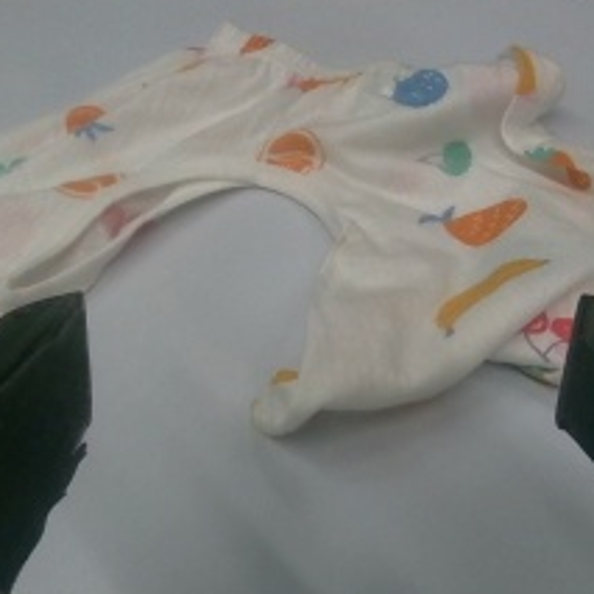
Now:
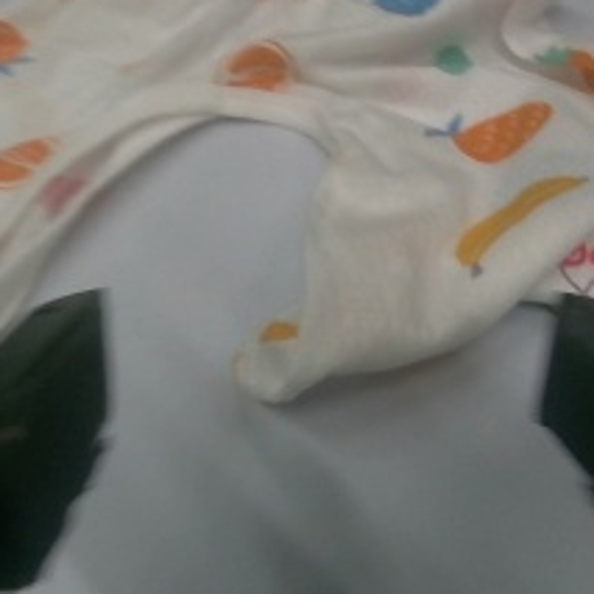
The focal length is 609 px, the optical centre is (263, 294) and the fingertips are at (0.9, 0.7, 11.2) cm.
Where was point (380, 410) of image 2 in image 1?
[366, 445]
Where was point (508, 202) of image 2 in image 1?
[483, 278]
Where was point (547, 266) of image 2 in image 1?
[510, 331]
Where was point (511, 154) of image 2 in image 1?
[491, 240]
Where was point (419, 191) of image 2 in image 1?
[406, 269]
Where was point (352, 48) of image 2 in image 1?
[370, 139]
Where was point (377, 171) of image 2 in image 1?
[373, 253]
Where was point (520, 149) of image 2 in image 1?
[498, 236]
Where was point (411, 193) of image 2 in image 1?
[399, 270]
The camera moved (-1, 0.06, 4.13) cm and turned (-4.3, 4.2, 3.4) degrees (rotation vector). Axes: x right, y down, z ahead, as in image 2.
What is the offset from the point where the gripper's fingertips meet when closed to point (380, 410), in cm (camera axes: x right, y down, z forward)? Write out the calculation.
Same point in image 1: (366, 445)
Lens distortion: small
Without the rotation = (366, 445) rotated by (4.3, -4.2, -3.4) degrees = (327, 391)
Parallax in x = 327 − 380 = -53 px
Pixels from centre = 327 − 263 = 64 px
Depth = (focal length × move right − pixels from centre × move ahead) / parallax = (609 × (-1) − 64 × 4.13) / (-53) = (-609 − 264.32) / (-53) = -873.32 / (-53) = 16.5 cm
Right of the camera = (x − centre x) × depth / focal length = (380 − 263) × 16.5 / 609 = 3.2 cm
Down from the camera = (y − centre y) × depth / focal length = (410 − 294) × 16.5 / 609 = 3.1 cm
Offset = (right, down, depth) − fingertips = (3.2, 3.1, 16.5) − (0.9, 0.7, 11.2) = (2.3, 2.4, 5.3) cm
Would the fingertips close on that exact spot? no
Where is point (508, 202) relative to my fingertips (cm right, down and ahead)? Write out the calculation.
Same point in image 1: (483, 278)
Lens distortion: small
Without the rotation = (483, 278) rotated by (4.3, -4.2, -3.4) degrees = (432, 221)
Parallax in x = 432 − 508 = -76 px
Pixels from centre = 432 − 263 = 169 px
Depth = (focal length × move right − pixels from centre × move ahead) / parallax = (609 × (-1) − 169 × 4.13) / (-76) = (-609 − 697.97) / (-76) = -1306.97 / (-76) = 17.2 cm
Right of the camera = (x − centre x) × depth / focal length = (508 − 263) × 17.2 / 609 = 6.9 cm
Down from the camera = (y − centre y) × depth / focal length = (202 − 294) × 17.2 / 609 = -2.6 cm
Offset = (right, down, depth) − fingertips = (6.9, -2.6, 17.2) − (0.9, 0.7, 11.2) = (6.0, -3.3, 6.0) cm
Would the fingertips close on that exact spot? no
